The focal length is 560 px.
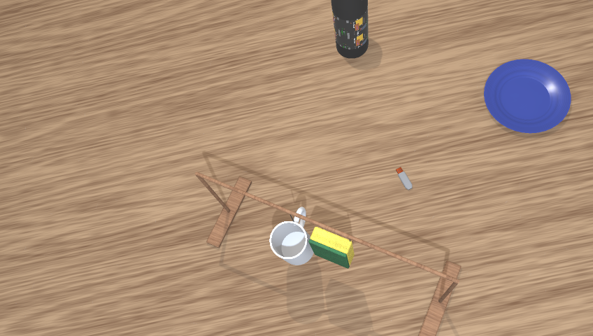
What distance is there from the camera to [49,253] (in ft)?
4.066

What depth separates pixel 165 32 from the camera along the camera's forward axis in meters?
1.407

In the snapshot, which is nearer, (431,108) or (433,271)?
(433,271)

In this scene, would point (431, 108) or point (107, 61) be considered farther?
point (107, 61)

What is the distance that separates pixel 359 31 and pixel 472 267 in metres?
0.547

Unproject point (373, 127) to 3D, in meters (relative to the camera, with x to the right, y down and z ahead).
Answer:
(0.170, -0.091, 1.245)

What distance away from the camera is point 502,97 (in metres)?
1.225

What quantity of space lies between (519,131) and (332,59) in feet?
1.458

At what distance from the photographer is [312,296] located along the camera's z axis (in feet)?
3.717

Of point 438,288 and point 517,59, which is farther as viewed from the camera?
point 517,59

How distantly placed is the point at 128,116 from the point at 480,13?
86.3cm

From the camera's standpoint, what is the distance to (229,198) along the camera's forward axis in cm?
121.7

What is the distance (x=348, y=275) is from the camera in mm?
1138

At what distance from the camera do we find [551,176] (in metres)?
1.156

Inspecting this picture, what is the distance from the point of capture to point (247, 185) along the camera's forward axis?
4.008 feet

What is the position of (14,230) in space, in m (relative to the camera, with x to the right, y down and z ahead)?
(-0.638, 0.142, 1.269)

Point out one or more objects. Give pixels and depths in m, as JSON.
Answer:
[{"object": "mug", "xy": [291, 241], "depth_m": 1.094}, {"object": "plate", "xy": [527, 96], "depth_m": 1.219}, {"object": "sponge", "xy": [331, 247], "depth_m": 0.945}, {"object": "plug", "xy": [404, 178], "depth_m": 1.184}]

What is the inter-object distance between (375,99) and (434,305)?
1.529ft
